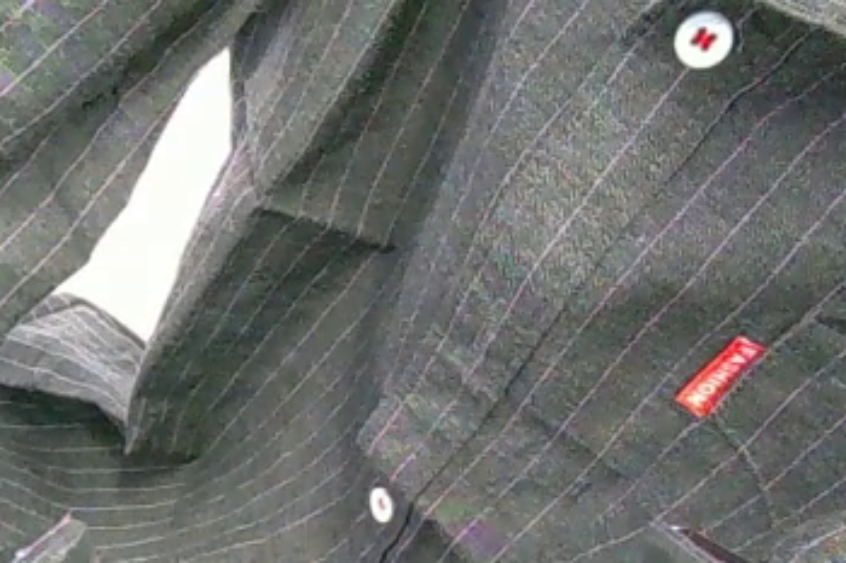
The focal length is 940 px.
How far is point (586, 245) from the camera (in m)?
0.214
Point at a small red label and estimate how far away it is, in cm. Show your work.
Position in the image: (719, 373)
Endpoints: (686, 410), (755, 341)
Apparent size = sqrt((755 - 686)**2 + (410 - 341)**2) = 98 px
True size ~ 2.3 cm
Depth = focal length * true size / apparent size = 940 * 2.3 / 98 = 22.1 cm
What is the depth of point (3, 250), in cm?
29.7
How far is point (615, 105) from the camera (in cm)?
20.3
